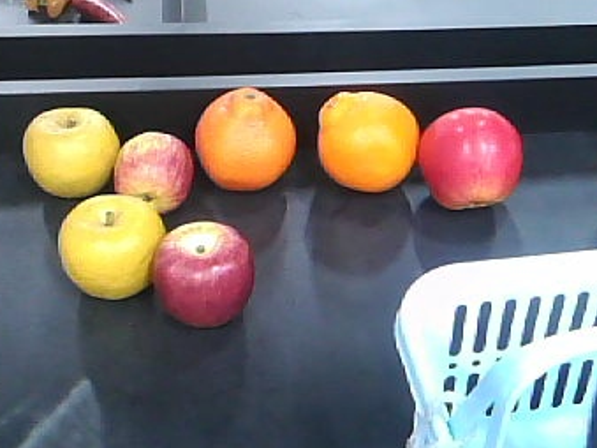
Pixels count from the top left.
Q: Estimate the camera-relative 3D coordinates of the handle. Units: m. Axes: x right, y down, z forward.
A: (0.062, 0.096, 0.416)
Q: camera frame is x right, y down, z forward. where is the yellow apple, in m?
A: (-0.235, -0.062, 0.745)
